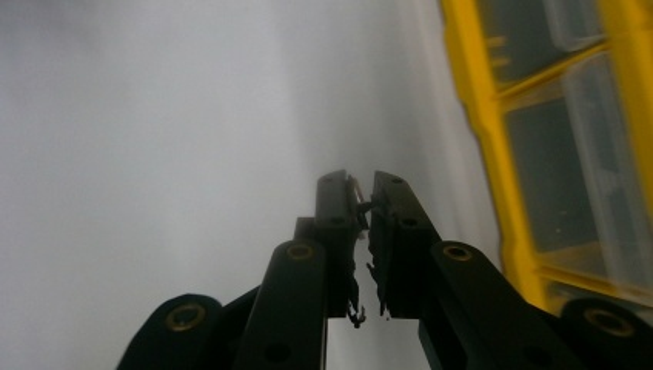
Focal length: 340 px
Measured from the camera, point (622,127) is 14.7 cm away.
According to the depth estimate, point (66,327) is 21.1 cm from the camera.
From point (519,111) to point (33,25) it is 31.8 cm.
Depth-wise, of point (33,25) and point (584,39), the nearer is point (584,39).
